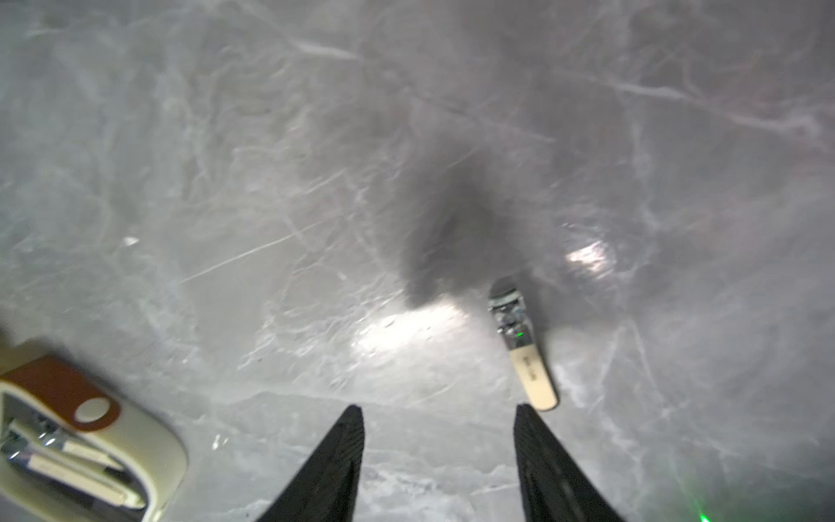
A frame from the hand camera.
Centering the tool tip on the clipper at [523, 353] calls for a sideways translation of 0.040 metres to the right.
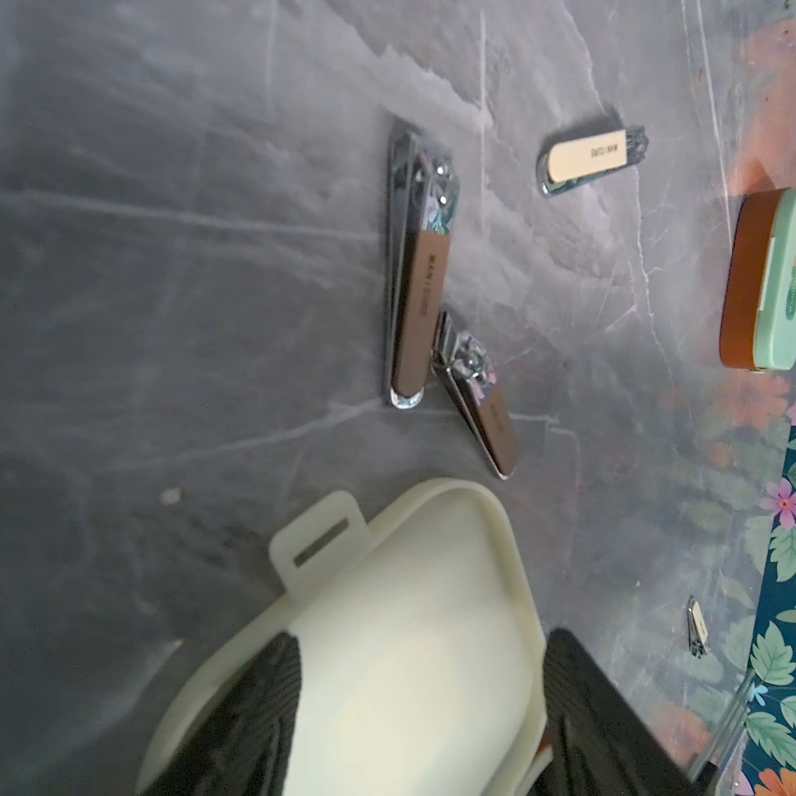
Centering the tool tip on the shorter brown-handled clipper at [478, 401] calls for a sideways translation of 0.013 metres to the right.
